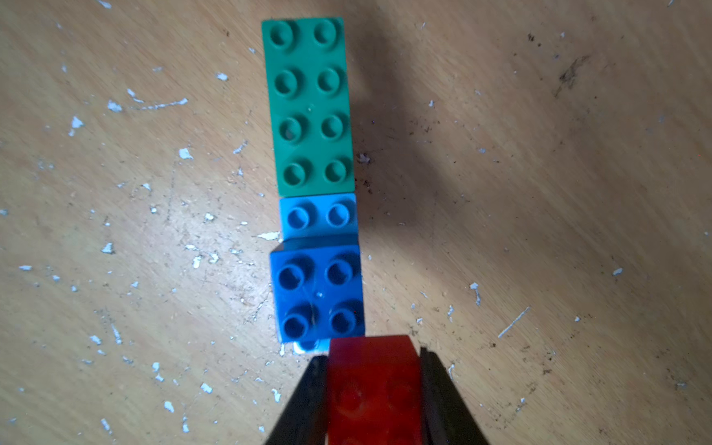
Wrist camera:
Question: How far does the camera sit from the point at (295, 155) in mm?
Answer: around 108 millimetres

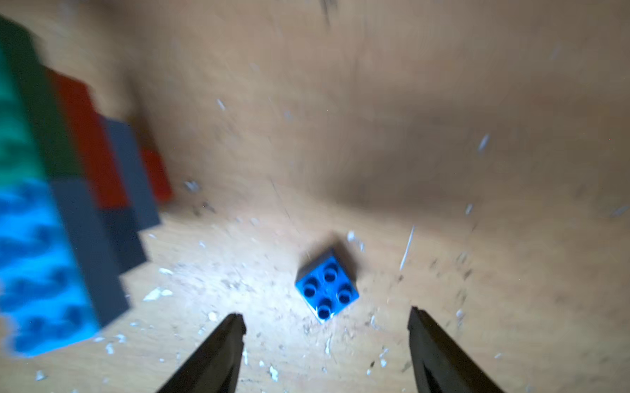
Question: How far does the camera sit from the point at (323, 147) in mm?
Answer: around 161 millimetres

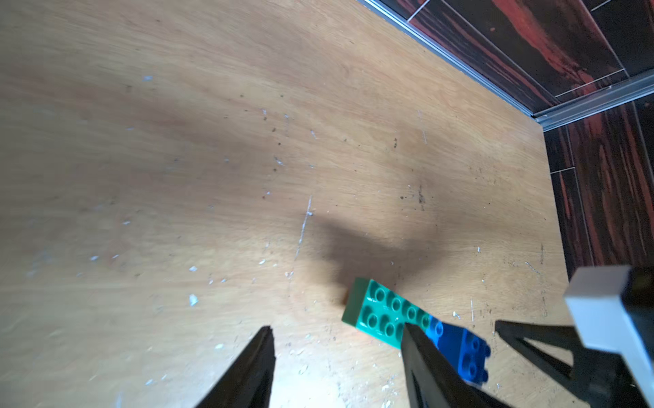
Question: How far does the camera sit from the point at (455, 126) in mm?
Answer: around 400 millimetres

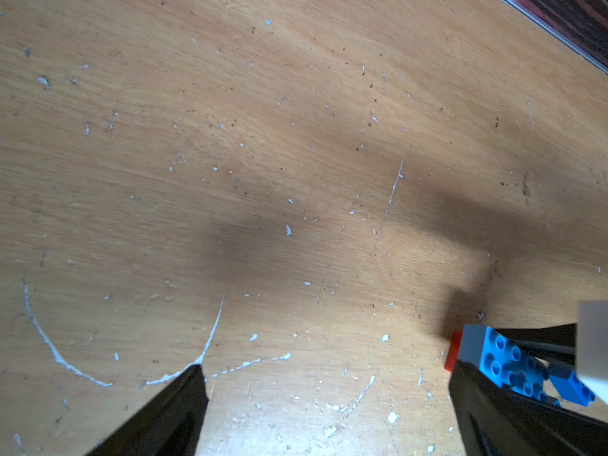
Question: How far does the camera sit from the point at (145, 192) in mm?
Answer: around 168 millimetres

